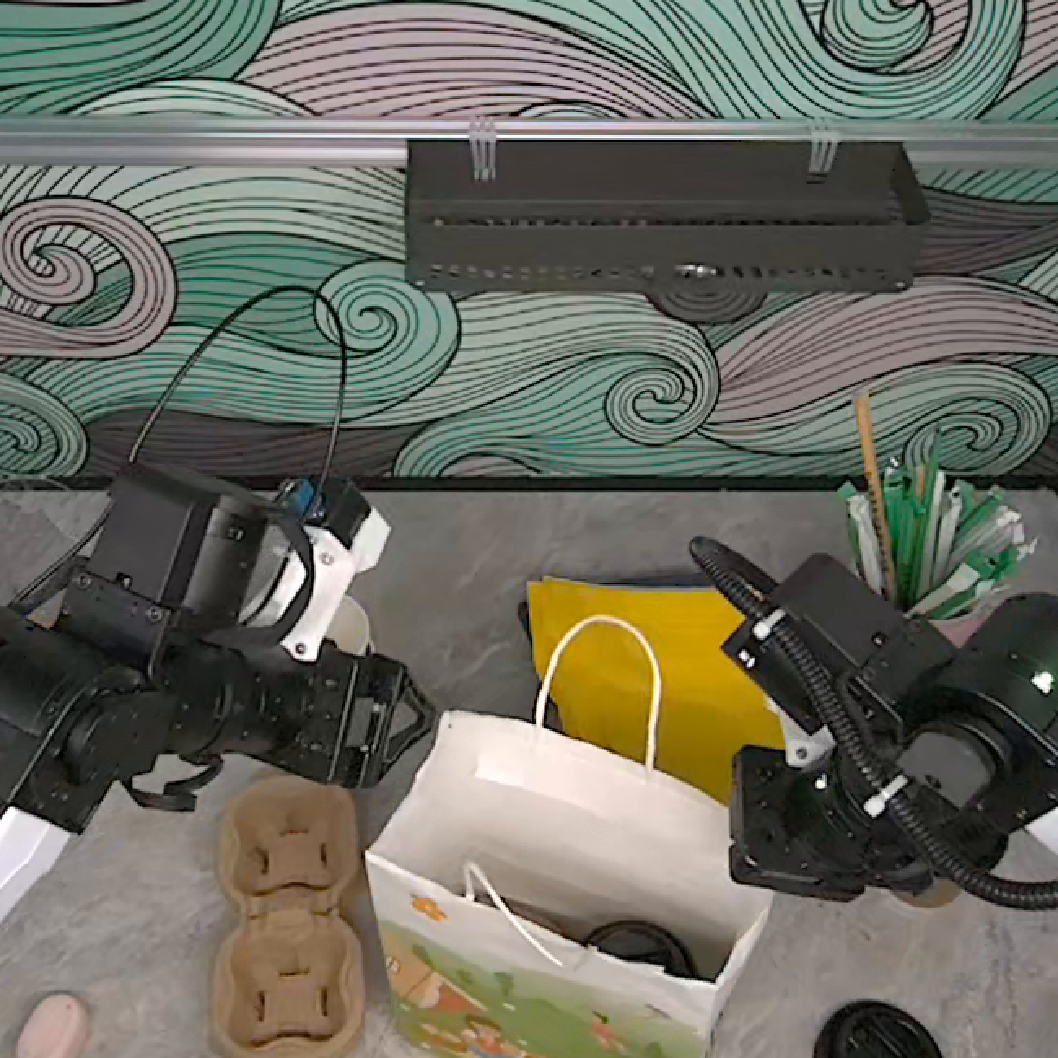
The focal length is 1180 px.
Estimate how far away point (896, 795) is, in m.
0.47
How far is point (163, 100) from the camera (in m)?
0.95
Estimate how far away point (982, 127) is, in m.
0.97
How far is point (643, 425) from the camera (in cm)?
123.5
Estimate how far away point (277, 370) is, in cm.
118.5
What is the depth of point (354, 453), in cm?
124.0
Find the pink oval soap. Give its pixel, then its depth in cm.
(52, 1032), 84.0 cm
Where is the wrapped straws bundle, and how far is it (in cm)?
(897, 515), 95.4 cm
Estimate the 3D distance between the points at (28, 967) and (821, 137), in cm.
90.2
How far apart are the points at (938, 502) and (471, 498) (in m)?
0.48
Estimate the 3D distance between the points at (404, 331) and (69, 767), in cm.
77.3
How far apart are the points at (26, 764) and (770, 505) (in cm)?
94.6
